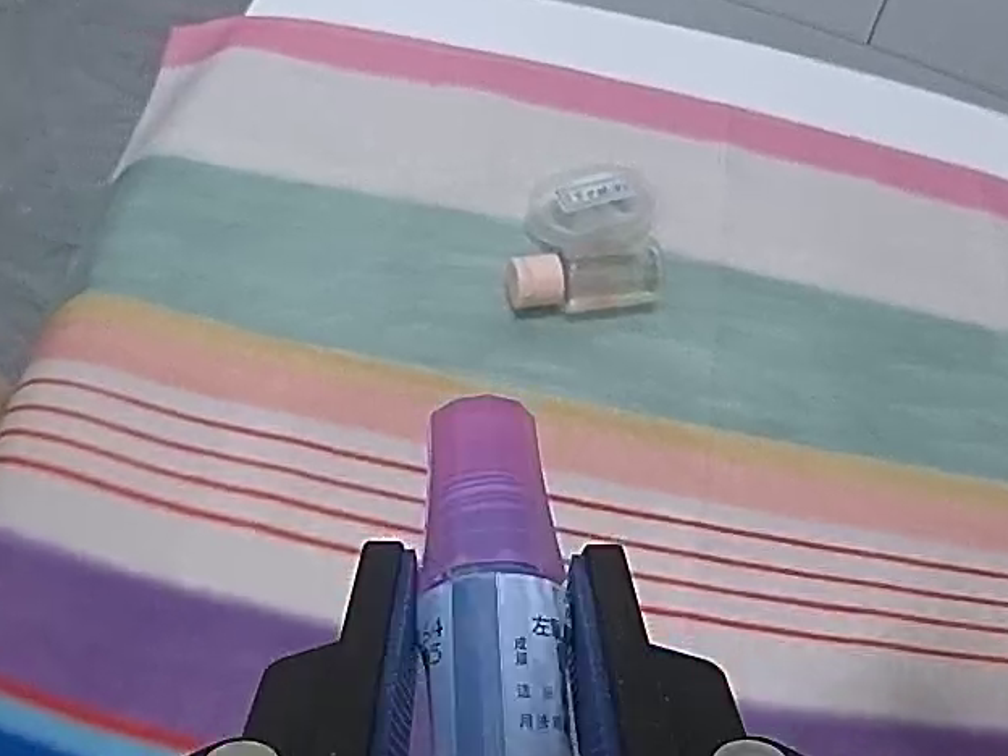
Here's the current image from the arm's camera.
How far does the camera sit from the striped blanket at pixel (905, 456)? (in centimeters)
Around 37.5 cm.
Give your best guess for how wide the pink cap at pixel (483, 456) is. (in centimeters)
Just about 1.5 cm.
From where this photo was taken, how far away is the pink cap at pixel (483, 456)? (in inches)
Close to 5.0 in.
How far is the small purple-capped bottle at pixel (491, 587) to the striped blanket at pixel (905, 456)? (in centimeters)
They're about 31.8 cm apart.
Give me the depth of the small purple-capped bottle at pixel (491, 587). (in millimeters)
About 108 mm from the camera.
